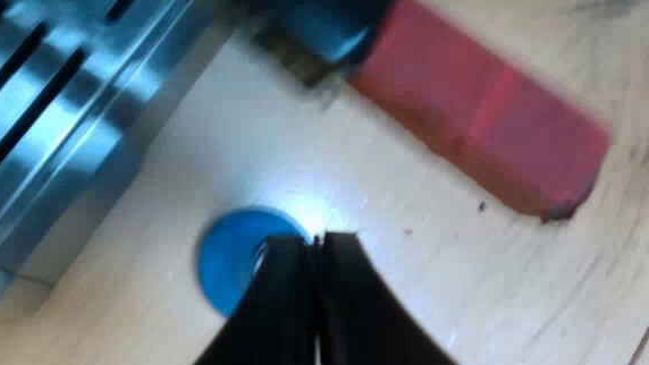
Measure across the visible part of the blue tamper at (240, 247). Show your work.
Actual size ≈ 4.5 cm
Endpoints: (201, 288), (277, 210)
Size in pixels = √((277 − 201)² + (288 − 210)²) = 109 px
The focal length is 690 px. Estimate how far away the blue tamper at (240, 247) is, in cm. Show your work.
Distance from the camera = focal length × actual size ÷ size in pixels = 690 × 4.5 ÷ 109 = 28.5 cm
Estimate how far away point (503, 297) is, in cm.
32.0
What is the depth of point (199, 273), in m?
0.28
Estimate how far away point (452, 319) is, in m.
0.31
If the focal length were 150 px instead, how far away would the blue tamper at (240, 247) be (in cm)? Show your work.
Distance from the camera = focal length × actual size ÷ size in pixels = 150 × 4.5 ÷ 109 = 6.2 cm
